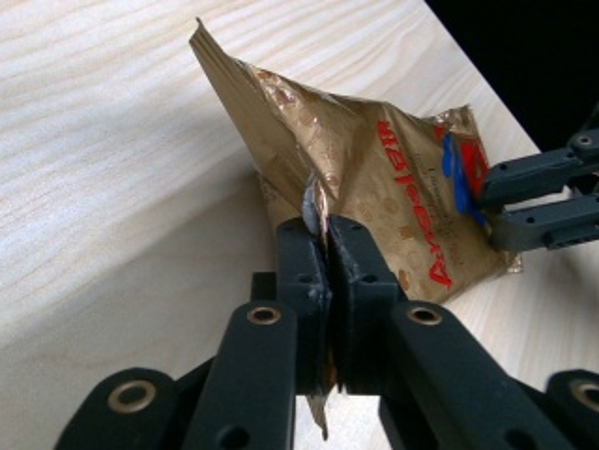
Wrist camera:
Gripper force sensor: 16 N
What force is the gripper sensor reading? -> 16 N
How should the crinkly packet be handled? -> Grip it gently but firmly by an edge so it doesn't tear or spill.
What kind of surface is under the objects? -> A light wood-grain surface
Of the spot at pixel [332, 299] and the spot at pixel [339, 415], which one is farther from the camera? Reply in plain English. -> Comparing how far the spot at pixel [339, 415] and the spot at pixel [332, 299] are from the camera, the farther is the spot at pixel [339, 415].
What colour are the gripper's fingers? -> Black
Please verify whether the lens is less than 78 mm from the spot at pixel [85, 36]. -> No
